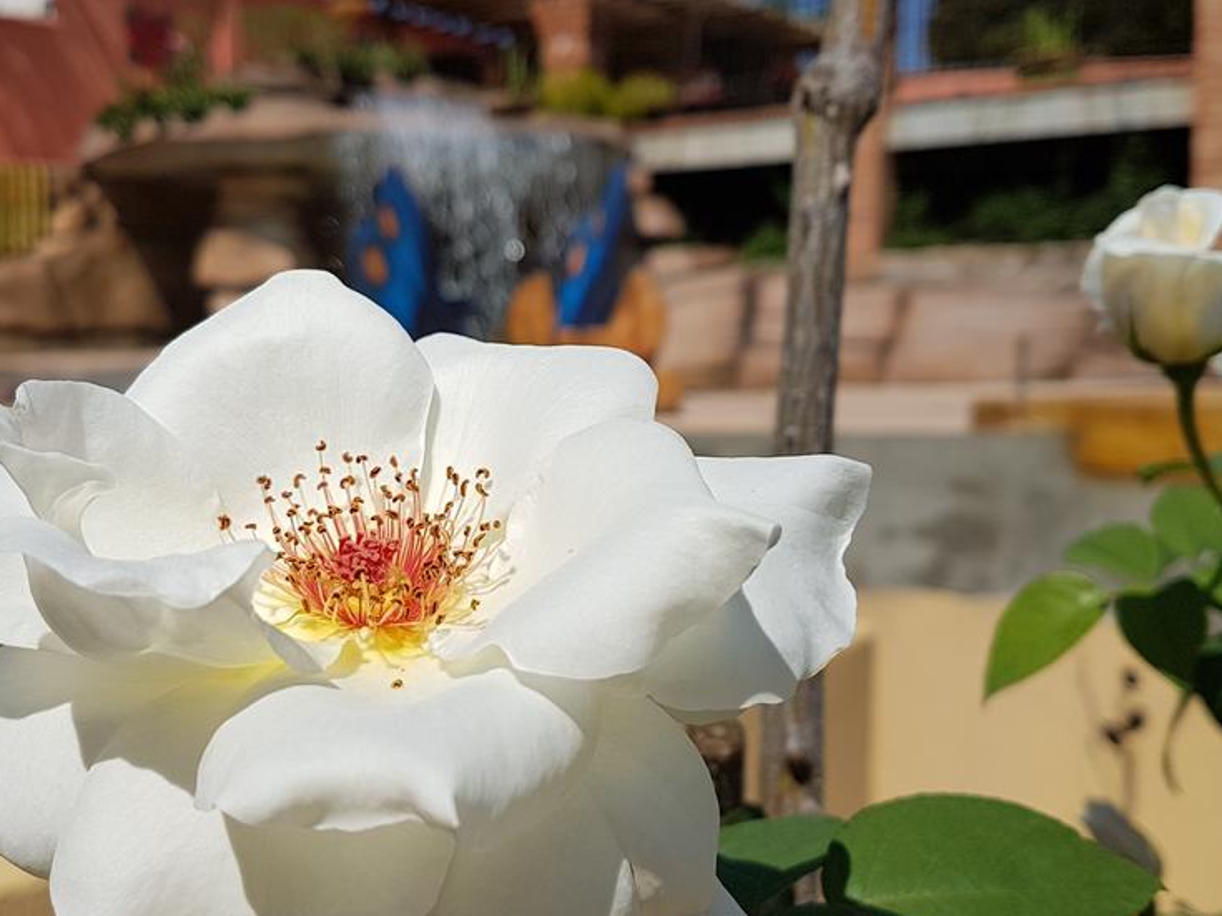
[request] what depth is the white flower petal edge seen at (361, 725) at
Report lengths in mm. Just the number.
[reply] 253
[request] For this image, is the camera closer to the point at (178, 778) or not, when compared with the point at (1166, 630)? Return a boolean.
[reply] True
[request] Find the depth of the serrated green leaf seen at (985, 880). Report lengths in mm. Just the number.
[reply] 271
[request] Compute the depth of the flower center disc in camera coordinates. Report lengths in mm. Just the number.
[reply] 267
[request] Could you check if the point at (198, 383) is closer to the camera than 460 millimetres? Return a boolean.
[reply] True
